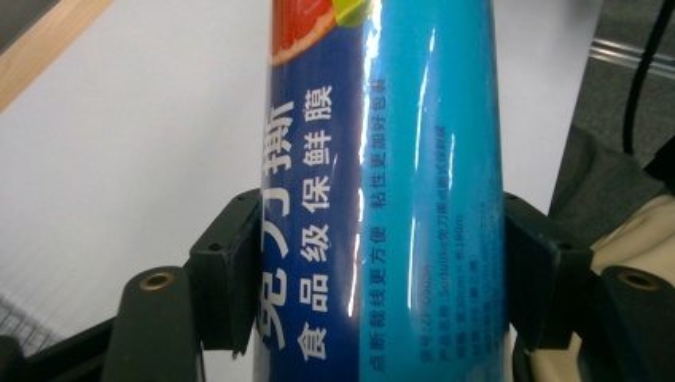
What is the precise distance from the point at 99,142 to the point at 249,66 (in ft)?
0.51

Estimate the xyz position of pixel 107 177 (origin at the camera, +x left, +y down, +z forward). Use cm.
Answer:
(20.1, -1.1, 30.1)

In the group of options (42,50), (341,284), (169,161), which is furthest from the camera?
(42,50)

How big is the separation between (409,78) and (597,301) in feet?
0.18

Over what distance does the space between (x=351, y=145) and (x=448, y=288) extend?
32 mm

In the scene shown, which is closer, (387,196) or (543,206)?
(387,196)

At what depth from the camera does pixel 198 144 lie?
309mm

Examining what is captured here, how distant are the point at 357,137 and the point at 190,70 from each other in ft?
1.10

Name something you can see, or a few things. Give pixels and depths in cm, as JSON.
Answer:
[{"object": "tube", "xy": [382, 182], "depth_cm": 6.5}]

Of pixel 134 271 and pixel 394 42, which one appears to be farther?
pixel 134 271

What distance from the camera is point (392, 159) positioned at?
0.215 ft

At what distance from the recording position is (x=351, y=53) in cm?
6.9

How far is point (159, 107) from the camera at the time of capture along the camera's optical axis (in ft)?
1.08

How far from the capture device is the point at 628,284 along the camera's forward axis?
0.208 ft

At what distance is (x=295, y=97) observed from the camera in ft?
0.24

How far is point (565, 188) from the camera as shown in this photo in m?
0.35

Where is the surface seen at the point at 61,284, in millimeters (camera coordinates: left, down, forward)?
(214, 73, 266)

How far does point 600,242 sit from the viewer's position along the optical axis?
326mm
